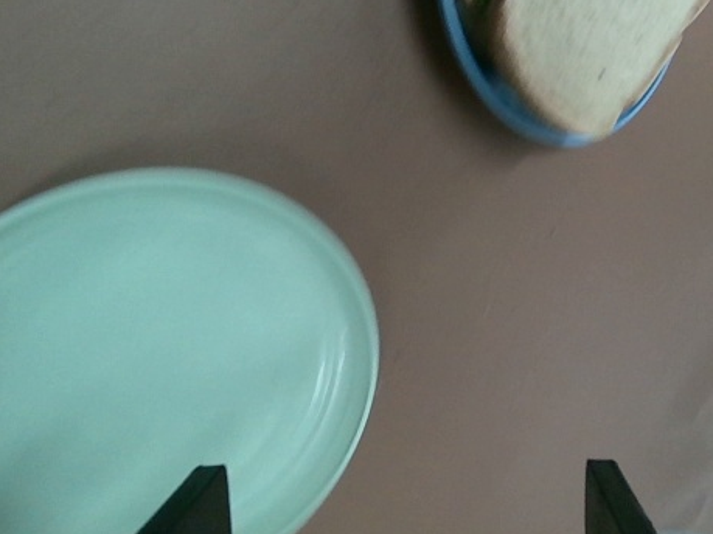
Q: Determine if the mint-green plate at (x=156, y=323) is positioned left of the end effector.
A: yes
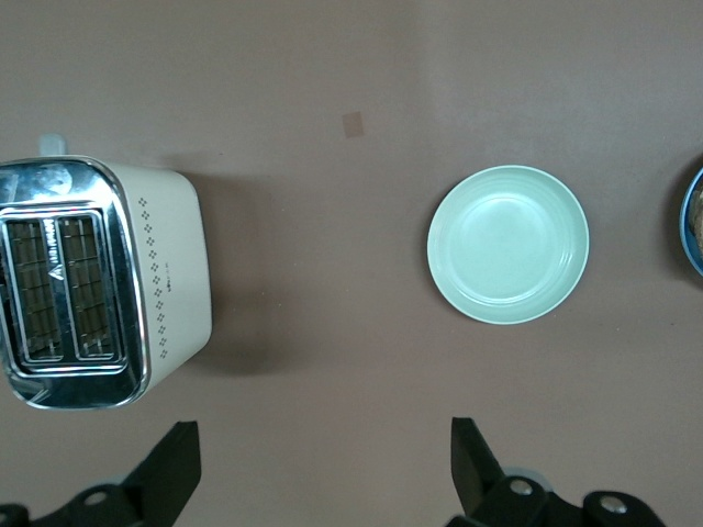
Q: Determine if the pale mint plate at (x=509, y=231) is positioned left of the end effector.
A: no
